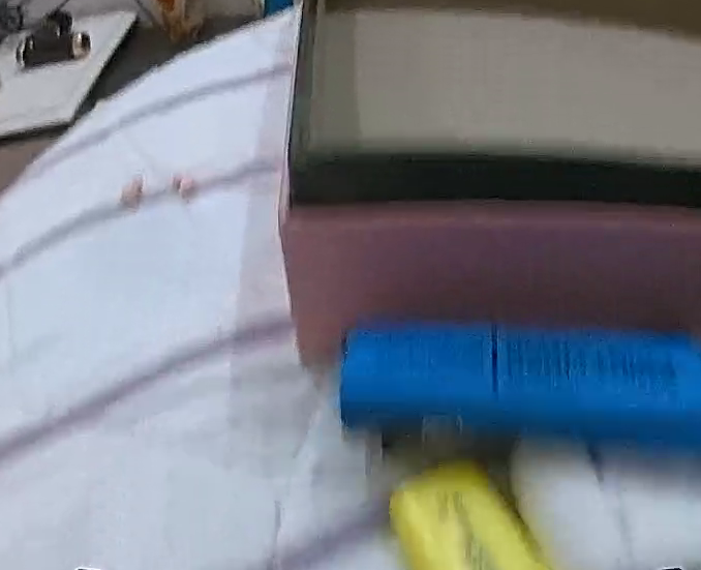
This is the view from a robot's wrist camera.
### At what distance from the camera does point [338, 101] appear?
23.7 centimeters

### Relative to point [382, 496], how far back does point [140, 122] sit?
11.1 centimeters

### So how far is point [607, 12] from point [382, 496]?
29.7 centimeters

